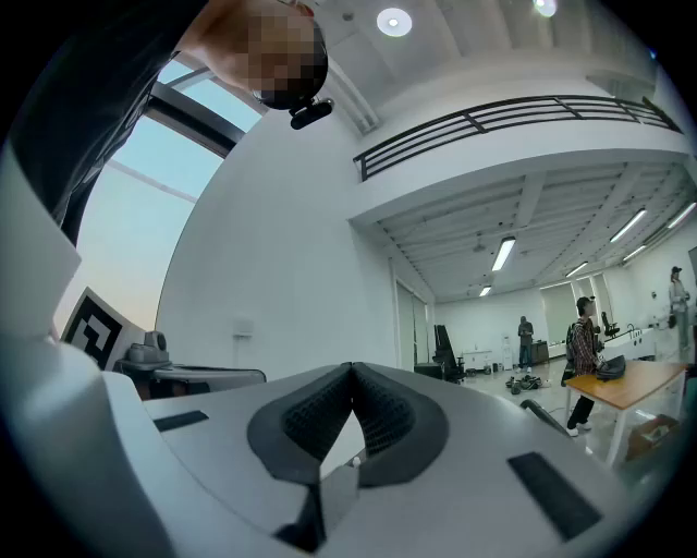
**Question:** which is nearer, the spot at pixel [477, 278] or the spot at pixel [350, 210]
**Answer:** the spot at pixel [350, 210]

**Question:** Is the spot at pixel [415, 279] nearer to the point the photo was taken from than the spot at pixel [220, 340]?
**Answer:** nope

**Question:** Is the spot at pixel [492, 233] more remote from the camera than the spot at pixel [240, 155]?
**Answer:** yep

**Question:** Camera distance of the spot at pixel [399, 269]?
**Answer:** 2.86 m

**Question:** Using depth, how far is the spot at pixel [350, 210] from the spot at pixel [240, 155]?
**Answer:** 1.13 m

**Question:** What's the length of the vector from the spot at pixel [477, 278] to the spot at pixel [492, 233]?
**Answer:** 2.12 m

